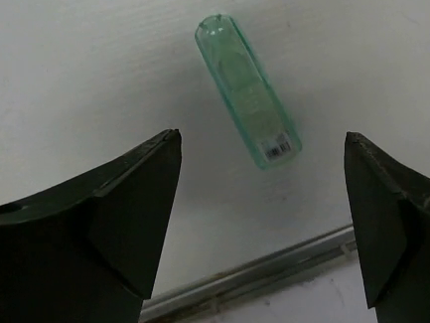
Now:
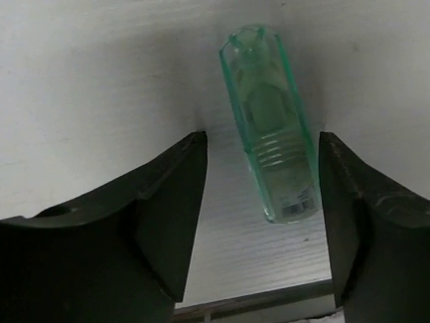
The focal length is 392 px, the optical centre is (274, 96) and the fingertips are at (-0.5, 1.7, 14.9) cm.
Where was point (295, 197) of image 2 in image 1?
[273, 140]
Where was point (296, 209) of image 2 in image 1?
[276, 152]
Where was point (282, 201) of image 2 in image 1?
[263, 145]
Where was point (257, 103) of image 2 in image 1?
[228, 68]
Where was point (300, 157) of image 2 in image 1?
[269, 105]
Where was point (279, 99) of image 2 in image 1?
[244, 62]
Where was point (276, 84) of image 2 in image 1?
[239, 52]
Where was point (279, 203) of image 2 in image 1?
[261, 147]
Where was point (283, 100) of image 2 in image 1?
[247, 62]
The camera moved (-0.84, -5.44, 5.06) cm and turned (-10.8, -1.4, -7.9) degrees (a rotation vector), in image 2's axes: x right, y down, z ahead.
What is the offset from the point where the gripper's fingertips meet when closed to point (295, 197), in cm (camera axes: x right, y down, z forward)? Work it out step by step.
In image 1: (273, 140)
Lens distortion: small
Corrected for the turn = (273, 140) rotated by (10.8, 1.4, 7.9) degrees = (282, 66)
Disparity in y = 66 - 197 = -131 px
Pixels from centre = 66 - 96 = -30 px
Depth = (focal length * move down - pixels from centre * move ahead) / disparity = (392 * (-5.44) - (-30) * 5.06) / (-131) = (-2132.48 - (-151.8)) / (-131) = -1980.68 / (-131) = 15.1 cm
Right of the camera = (x - centre x) * depth / focal length = (295 - 274) * 15.1 / 392 = 0.8 cm
Down from the camera = (y - centre y) * depth / focal length = (197 - 96) * 15.1 / 392 = 3.9 cm
From the fingertips = (right, down, depth) - fingertips = (0.8, 3.9, 15.1) - (-0.5, 1.7, 14.9) = (1.3, 2.2, 0.2) cm
Between the fingers? maybe
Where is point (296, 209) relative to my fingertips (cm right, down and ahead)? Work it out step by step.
In image 1: (276, 152)
Lens distortion: small
Corrected for the turn = (276, 152) rotated by (10.8, 1.4, 7.9) degrees = (283, 78)
Disparity in y = 78 - 209 = -131 px
Pixels from centre = 78 - 96 = -18 px
Depth = (focal length * move down - pixels from centre * move ahead) / disparity = (392 * (-5.44) - (-18) * 5.06) / (-131) = (-2132.48 - (-91.08)) / (-131) = -2041.4 / (-131) = 15.6 cm
Right of the camera = (x - centre x) * depth / focal length = (296 - 274) * 15.6 / 392 = 0.9 cm
Down from the camera = (y - centre y) * depth / focal length = (209 - 96) * 15.6 / 392 = 4.5 cm
From the fingertips = (right, down, depth) - fingertips = (0.9, 4.5, 15.6) - (-0.5, 1.7, 14.9) = (1.4, 2.8, 0.7) cm
Between the fingers? no
